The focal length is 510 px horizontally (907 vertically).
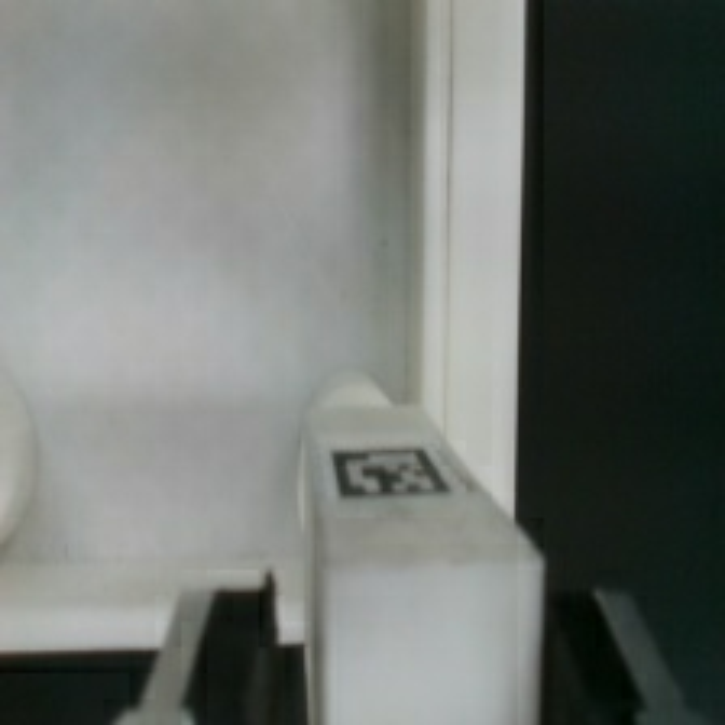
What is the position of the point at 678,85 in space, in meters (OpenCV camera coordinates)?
(0.106, -0.052, 0.175)

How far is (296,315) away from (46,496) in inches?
3.30

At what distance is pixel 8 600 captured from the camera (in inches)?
5.70

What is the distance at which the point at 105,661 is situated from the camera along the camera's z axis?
16.7cm

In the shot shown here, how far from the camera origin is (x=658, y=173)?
17.6 centimetres

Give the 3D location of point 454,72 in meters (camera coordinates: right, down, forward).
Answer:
(0.024, -0.044, 0.141)

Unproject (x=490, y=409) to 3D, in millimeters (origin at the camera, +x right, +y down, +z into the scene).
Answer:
(35, 8, 146)

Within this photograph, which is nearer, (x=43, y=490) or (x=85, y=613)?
(x=85, y=613)

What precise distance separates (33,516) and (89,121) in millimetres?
71

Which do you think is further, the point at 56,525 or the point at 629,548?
the point at 629,548

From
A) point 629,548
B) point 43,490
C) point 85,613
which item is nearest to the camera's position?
point 85,613

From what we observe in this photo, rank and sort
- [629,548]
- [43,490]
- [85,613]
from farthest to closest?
[629,548], [43,490], [85,613]

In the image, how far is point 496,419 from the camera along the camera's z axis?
0.481ft

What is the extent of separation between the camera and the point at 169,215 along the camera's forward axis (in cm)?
16.0

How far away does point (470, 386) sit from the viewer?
0.146 meters

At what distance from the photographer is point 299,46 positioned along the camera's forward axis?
0.162m

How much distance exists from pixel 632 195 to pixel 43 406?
0.196m

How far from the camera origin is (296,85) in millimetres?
162

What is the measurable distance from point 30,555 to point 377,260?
4.77 inches

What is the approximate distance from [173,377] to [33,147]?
56mm

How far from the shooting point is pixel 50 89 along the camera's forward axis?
6.11 inches

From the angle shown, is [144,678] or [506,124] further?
[144,678]

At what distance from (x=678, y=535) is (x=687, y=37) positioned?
98 mm
